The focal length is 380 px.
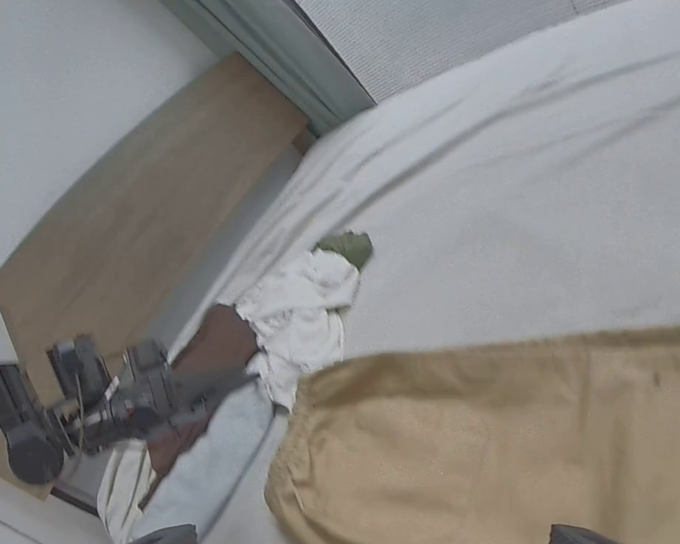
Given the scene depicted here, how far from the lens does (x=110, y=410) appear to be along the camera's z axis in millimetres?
325

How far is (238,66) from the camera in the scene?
135.7cm

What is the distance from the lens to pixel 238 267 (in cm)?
102.1

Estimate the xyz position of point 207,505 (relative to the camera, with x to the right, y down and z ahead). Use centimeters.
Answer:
(-18.1, 29.7, 43.0)

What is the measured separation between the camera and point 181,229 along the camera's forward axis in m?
1.099

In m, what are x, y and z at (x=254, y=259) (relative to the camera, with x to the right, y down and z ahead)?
(-0.218, -0.034, 0.973)

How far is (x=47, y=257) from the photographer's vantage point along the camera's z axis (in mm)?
858

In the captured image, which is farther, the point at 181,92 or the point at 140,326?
the point at 181,92

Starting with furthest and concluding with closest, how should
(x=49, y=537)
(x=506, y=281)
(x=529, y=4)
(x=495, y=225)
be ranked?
(x=529, y=4) > (x=49, y=537) > (x=495, y=225) > (x=506, y=281)

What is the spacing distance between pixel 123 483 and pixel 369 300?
2.153ft

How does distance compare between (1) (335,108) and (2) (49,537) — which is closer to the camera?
(2) (49,537)

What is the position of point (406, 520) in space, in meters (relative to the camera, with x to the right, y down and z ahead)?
(0.047, 0.180, 0.239)

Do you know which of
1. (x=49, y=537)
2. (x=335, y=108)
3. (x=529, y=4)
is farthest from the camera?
(x=335, y=108)

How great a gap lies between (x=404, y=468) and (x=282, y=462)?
136 mm

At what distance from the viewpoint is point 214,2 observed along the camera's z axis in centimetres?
118.9

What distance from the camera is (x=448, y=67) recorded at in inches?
47.66

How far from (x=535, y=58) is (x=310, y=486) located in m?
0.925

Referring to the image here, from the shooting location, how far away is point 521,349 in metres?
0.290

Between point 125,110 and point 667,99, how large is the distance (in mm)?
1350

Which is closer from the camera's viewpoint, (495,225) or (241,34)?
(495,225)

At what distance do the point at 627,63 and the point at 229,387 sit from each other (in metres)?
0.748

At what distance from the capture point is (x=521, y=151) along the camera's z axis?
1.699 ft

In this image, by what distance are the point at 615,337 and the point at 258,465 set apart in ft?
1.390
